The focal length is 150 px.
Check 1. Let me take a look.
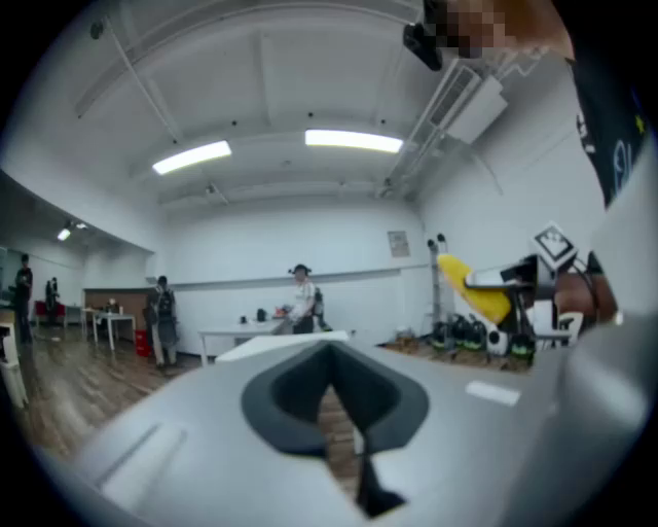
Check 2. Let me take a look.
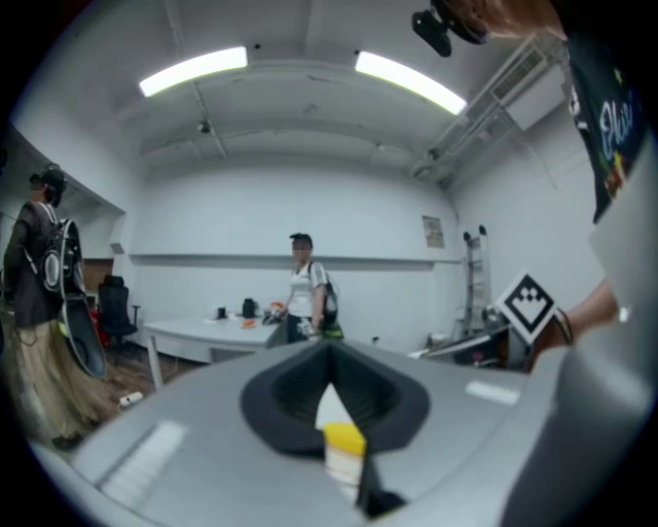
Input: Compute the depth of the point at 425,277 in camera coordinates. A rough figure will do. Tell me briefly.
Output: 2.2 m or so.
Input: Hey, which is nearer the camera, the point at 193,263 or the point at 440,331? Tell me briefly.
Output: The point at 193,263 is nearer the lens.
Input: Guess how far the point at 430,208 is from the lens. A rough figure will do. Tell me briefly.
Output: It's 2.4 m away.
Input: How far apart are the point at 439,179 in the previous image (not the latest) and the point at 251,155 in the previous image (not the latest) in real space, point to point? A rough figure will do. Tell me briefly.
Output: Around 3.4 m.
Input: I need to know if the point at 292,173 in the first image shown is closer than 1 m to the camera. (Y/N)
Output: N
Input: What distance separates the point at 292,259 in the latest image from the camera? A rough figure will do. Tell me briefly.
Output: It's about 1.9 m away.
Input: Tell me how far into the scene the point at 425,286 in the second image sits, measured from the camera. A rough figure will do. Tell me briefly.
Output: Looks like 2.2 m.
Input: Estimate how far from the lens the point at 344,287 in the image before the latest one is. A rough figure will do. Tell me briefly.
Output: Close to 2.8 m.
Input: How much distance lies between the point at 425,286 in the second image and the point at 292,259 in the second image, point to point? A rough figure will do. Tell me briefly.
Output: It comes to 2.0 m.
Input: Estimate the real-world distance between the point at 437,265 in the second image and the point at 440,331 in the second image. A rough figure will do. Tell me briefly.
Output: Estimated: 1.1 m.
